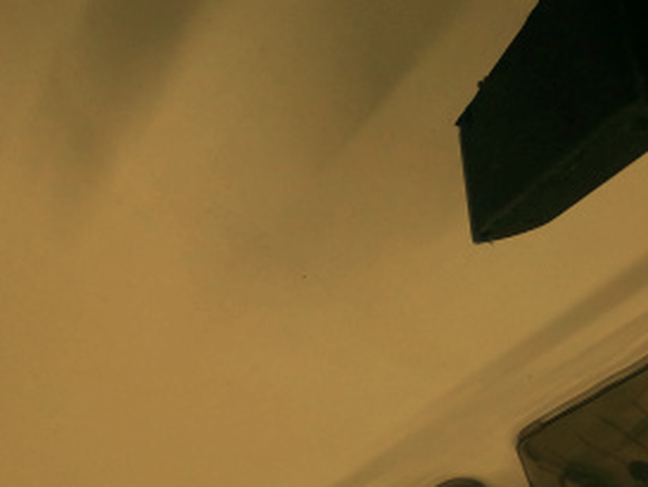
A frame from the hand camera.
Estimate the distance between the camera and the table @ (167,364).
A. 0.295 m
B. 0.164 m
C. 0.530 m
B. 0.164 m
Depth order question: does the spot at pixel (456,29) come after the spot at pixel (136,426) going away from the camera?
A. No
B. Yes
A. No
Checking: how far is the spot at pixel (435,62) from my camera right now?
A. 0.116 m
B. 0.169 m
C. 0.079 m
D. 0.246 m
A. 0.116 m
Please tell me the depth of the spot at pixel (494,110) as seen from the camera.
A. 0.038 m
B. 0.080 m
B. 0.080 m
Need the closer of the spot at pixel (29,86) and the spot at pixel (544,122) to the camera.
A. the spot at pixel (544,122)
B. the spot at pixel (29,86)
A. the spot at pixel (544,122)
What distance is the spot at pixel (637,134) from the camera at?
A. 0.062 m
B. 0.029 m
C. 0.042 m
A. 0.062 m
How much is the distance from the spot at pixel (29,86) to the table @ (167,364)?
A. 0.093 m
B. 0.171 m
A. 0.093 m
